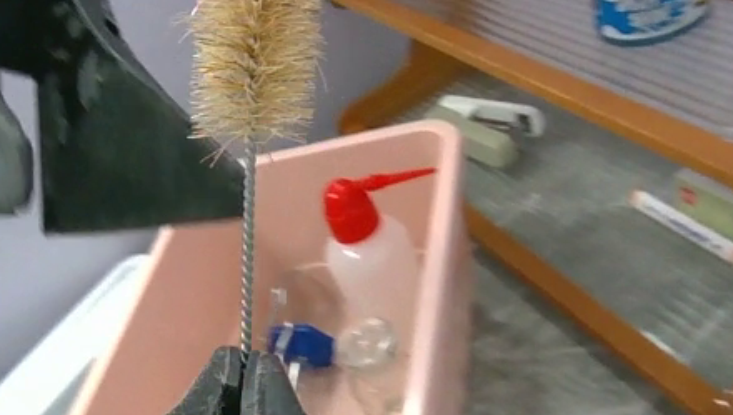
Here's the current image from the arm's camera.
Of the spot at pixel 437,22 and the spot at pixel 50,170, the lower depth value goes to the spot at pixel 50,170.
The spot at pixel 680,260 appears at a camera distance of 53 cm.
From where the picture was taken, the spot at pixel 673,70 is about 45 cm away.
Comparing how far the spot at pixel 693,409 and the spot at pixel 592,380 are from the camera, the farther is the spot at pixel 592,380.
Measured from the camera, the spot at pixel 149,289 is 47 cm away.
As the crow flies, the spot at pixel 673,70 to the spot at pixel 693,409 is 19 cm.
